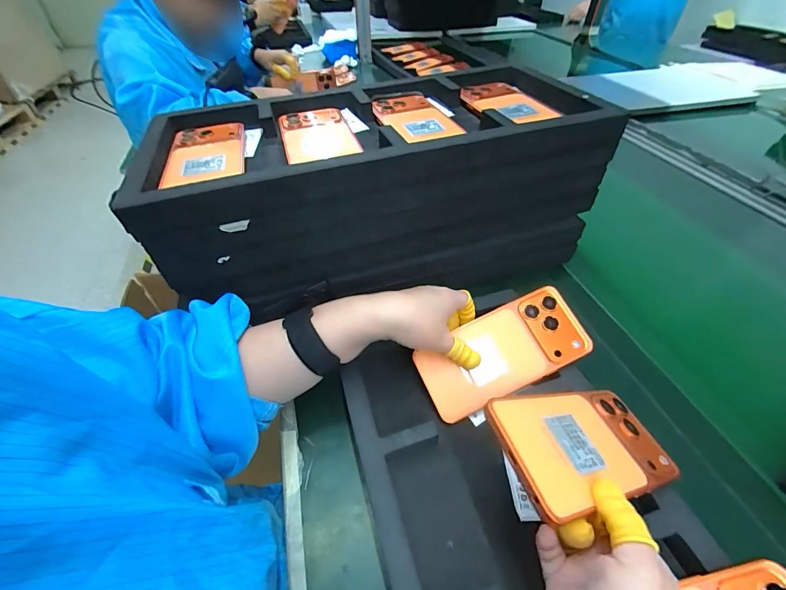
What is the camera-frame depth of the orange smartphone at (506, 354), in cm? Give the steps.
Edges: (426, 389), (574, 314)
Real span across the view ≈ 16.1 cm
Span in pixels = sqrt((574 - 426)^2 + (389 - 314)^2) = 166 px
Focal length ≈ 350 px
Depth = focal length * real span / span in pixels = 350 * 16.1 / 166 = 33.9 cm
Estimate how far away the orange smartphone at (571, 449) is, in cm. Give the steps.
Edges: (516, 395), (580, 519)
Real span across the view ≈ 9.9 cm
Span in pixels = sqrt((580 - 516)^2 + (519 - 395)^2) = 140 px
Depth = focal length * real span / span in pixels = 350 * 9.9 / 140 = 24.8 cm
